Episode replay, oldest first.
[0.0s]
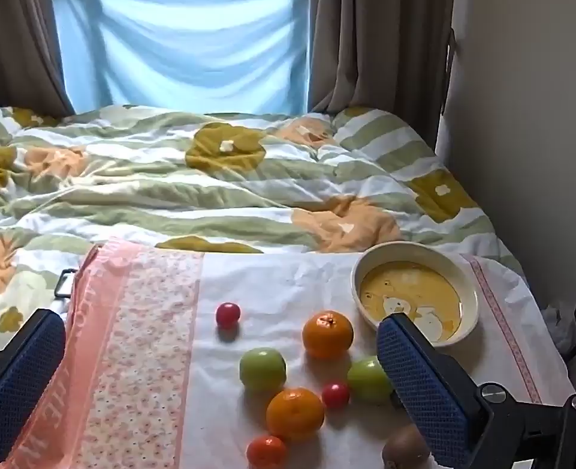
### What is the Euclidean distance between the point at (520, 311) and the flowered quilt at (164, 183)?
Approximately 900 mm

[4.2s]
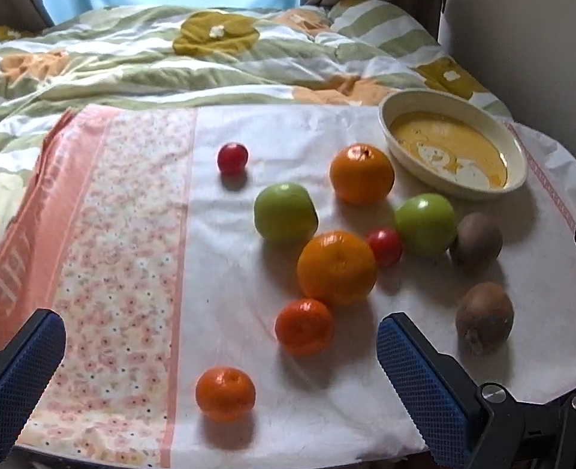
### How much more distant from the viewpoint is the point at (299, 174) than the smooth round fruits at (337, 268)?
Approximately 120 mm

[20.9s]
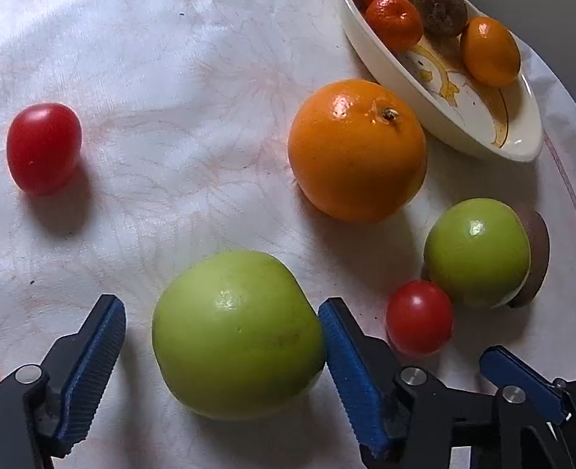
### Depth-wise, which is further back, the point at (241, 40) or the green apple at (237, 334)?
The point at (241, 40)

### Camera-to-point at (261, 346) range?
Approximately 91 mm

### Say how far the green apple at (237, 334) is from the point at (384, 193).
Approximately 78 mm

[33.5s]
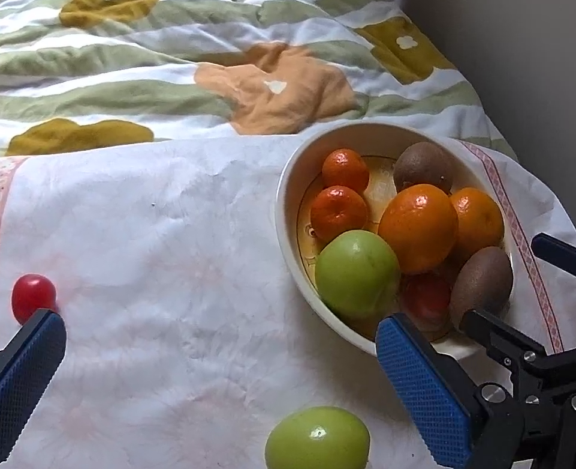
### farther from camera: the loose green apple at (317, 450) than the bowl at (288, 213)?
No

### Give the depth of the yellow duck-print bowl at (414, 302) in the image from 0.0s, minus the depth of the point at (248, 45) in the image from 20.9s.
330 mm

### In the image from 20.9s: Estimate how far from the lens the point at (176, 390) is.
Approximately 96 mm

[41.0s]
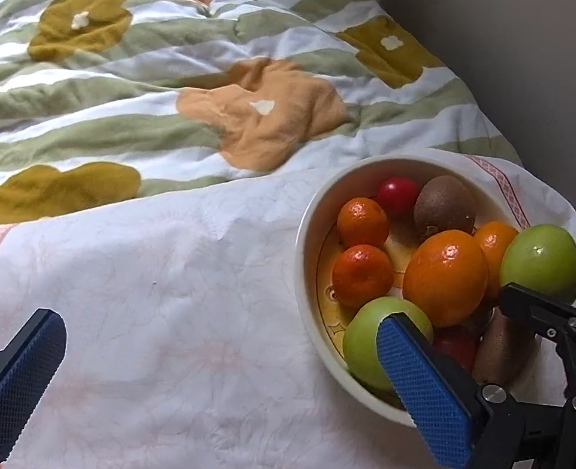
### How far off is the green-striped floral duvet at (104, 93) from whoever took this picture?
Approximately 552 mm

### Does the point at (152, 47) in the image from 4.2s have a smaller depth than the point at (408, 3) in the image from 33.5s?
Yes

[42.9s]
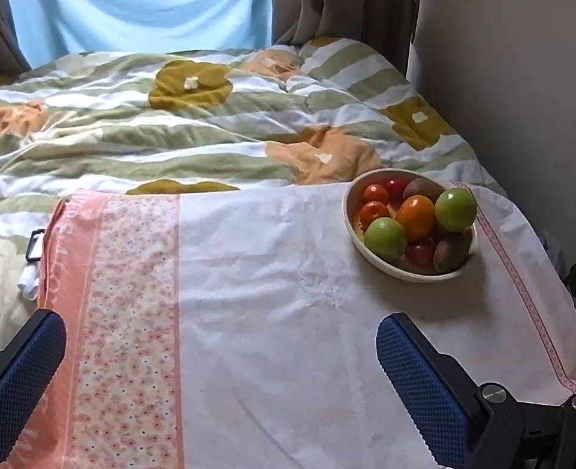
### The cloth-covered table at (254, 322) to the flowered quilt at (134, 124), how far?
Approximately 730 mm

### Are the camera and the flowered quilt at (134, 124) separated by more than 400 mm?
Yes

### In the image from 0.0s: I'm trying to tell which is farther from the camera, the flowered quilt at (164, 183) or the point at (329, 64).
The point at (329, 64)

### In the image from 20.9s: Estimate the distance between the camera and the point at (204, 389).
Approximately 91 mm

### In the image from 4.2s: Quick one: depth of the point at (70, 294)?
Approximately 258 mm

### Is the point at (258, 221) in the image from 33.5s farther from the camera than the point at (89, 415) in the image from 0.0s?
No

